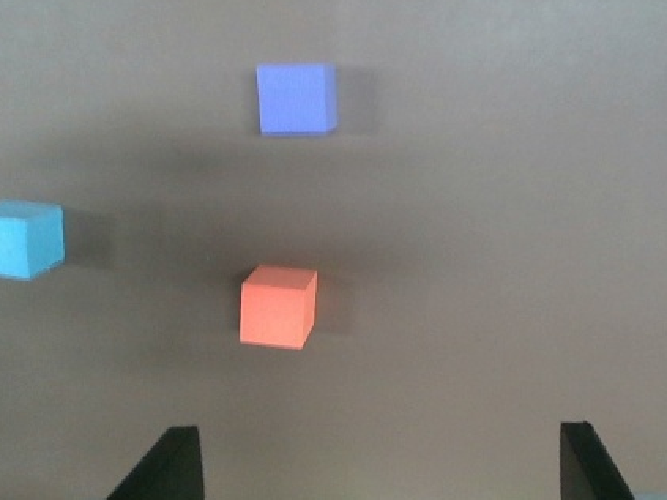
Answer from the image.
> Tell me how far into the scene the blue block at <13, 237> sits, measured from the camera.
0.574 metres.
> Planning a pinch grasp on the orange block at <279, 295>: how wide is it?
0.069 metres.
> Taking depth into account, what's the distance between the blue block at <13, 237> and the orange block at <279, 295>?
0.259 metres.
